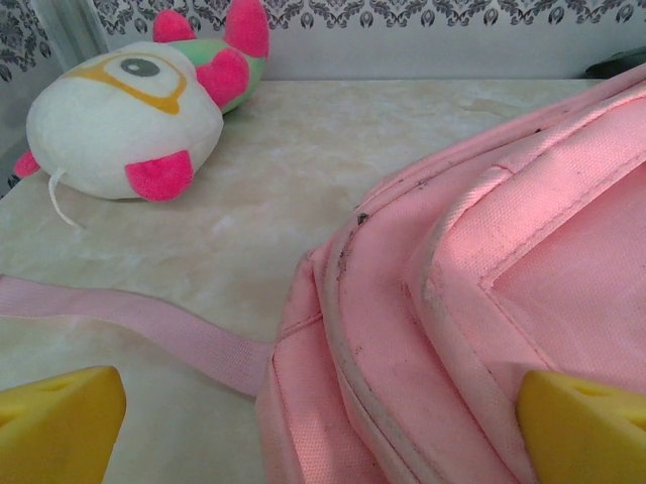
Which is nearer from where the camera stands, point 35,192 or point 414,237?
point 414,237

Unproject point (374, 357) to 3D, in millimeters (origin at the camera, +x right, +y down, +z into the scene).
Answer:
(17, 32, 113)

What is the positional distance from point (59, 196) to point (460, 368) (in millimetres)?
296

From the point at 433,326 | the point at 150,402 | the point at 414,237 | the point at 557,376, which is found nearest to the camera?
the point at 557,376

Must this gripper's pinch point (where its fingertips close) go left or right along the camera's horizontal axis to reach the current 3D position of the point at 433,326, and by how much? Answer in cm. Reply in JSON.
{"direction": "right", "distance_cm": 3.0}

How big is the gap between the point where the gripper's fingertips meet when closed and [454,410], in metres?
0.036

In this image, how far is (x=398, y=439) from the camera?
0.099m

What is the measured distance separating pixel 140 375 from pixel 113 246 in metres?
0.097

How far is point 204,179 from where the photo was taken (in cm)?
28.8

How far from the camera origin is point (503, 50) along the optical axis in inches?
15.46

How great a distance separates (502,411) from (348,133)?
0.266 m

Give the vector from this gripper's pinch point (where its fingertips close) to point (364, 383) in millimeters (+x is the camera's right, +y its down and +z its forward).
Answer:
(13, 4, 15)

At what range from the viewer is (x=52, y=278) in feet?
0.747

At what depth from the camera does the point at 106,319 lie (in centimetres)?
20.5

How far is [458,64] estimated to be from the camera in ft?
1.329

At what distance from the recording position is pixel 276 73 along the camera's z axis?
429 millimetres

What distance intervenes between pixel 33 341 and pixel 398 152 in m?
0.256

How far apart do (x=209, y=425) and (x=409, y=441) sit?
97 millimetres

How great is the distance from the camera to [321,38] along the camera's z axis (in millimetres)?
404

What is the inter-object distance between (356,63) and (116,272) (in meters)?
0.320

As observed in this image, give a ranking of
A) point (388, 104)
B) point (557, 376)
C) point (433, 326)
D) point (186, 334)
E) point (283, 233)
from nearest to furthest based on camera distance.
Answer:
point (557, 376) → point (433, 326) → point (186, 334) → point (283, 233) → point (388, 104)

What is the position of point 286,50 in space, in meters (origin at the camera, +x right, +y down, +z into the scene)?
(-0.032, -0.204, 0.415)

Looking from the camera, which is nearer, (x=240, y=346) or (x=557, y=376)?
(x=557, y=376)

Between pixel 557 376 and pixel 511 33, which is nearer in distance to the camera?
pixel 557 376

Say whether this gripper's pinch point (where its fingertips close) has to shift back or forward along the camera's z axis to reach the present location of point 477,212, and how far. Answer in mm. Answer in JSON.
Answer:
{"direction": "forward", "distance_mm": 21}

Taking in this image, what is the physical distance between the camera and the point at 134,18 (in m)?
0.414

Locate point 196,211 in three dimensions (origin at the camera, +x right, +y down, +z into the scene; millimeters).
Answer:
(-79, -23, 263)
